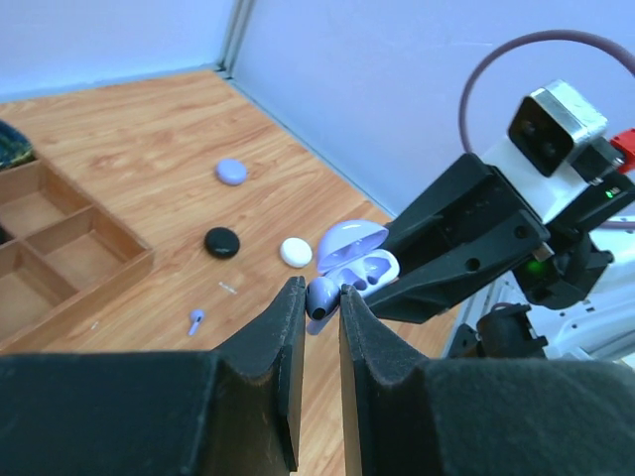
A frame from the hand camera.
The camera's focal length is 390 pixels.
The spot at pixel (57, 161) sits 51.2 cm from the camera.
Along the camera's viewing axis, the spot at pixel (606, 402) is 3.2 cm out.
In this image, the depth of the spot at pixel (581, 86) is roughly 61.2 cm.
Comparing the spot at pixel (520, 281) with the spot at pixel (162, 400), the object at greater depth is the spot at pixel (520, 281).
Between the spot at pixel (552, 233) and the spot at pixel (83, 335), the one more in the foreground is the spot at pixel (552, 233).
